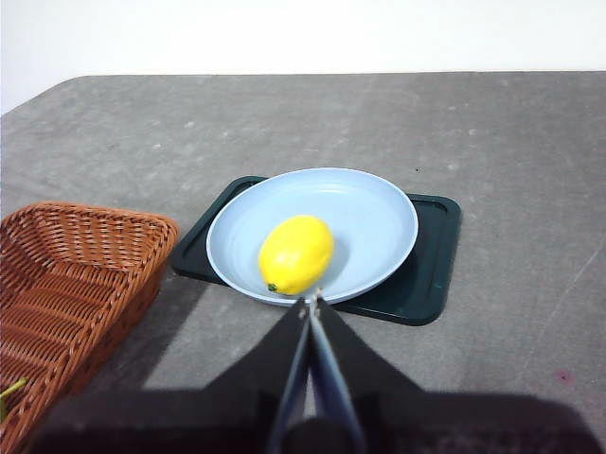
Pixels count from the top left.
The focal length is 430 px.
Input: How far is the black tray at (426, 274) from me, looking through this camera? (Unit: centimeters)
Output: 37.1 cm.
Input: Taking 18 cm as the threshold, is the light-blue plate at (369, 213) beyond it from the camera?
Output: Yep.
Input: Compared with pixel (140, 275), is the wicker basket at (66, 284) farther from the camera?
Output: Yep.
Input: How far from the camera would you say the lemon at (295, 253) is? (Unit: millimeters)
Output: 343 mm.
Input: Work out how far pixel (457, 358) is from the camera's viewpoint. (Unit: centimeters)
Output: 31.3 cm.
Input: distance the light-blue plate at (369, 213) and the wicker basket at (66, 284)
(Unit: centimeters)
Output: 30.5 cm.
